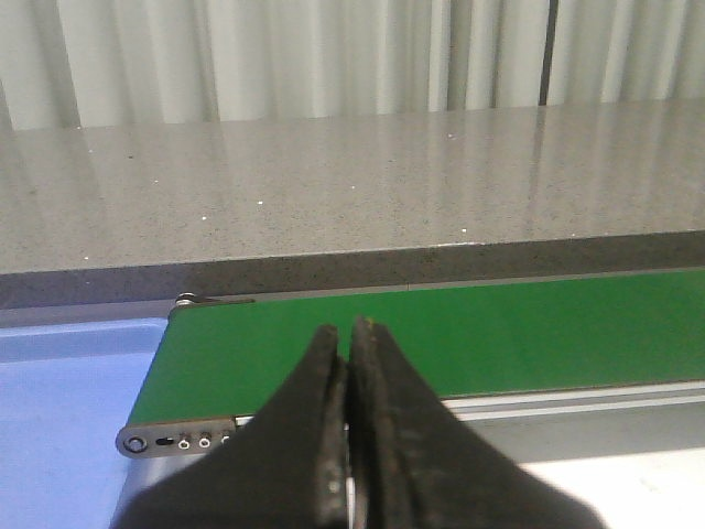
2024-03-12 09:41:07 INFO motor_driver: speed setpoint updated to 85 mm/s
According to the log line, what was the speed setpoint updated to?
The speed setpoint was updated to 85 mm/s.
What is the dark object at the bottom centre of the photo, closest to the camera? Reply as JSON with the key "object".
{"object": "gripper"}
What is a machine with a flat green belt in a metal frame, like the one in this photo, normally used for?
It is normally used to carry items along from one place to another.
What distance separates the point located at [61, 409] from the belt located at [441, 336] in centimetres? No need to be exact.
Around 34 centimetres.
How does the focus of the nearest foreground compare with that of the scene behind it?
The nearest foreground is blurry, while the scene behind it is much sharper.
